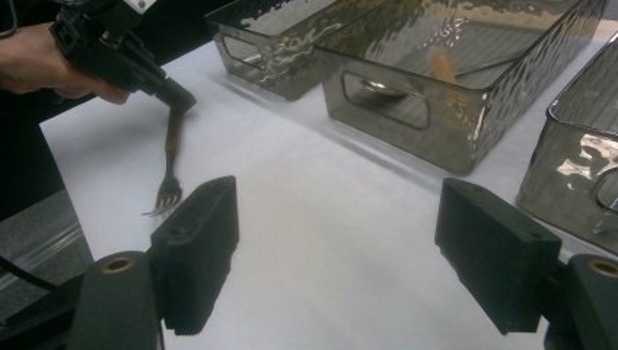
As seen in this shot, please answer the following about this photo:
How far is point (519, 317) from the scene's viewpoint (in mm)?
71

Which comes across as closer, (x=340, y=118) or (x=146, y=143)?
(x=340, y=118)

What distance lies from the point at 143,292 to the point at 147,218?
24.8 cm

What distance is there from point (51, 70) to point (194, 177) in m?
0.16

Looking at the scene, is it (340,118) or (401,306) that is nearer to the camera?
(401,306)

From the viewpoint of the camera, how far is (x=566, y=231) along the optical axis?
0.634 feet

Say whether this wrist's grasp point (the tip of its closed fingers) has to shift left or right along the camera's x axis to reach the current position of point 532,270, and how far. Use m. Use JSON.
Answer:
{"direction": "right", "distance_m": 0.039}

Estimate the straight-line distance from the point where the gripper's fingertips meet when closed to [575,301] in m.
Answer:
0.07

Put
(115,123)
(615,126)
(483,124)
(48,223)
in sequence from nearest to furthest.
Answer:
(483,124), (615,126), (115,123), (48,223)

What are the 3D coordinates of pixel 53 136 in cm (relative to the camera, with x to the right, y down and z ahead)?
(-33.3, -5.1, 41.0)

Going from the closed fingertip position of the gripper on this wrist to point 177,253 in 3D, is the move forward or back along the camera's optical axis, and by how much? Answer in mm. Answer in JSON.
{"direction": "back", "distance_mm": 48}

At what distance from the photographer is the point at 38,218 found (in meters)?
1.29

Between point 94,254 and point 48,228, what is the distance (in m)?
1.31

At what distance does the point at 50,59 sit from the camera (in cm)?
28.9

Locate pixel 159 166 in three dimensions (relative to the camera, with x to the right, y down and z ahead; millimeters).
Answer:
(-153, -8, 324)

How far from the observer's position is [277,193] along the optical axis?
26.7cm

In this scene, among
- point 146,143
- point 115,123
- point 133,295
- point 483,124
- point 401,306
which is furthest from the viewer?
point 115,123

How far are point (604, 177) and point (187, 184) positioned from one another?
0.975 ft

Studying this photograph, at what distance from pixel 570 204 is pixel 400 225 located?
98 millimetres

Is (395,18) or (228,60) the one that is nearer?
(395,18)

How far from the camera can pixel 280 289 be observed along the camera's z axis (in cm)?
20.7

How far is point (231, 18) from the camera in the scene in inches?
16.38

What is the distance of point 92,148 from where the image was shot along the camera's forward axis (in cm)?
37.3

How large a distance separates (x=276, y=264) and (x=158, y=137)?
231 mm

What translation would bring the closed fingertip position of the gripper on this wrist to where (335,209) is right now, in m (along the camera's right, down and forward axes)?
(0.012, 0.020, 0.132)

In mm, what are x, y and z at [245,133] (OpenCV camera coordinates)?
(-67, -44, 336)

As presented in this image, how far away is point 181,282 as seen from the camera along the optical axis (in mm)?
66
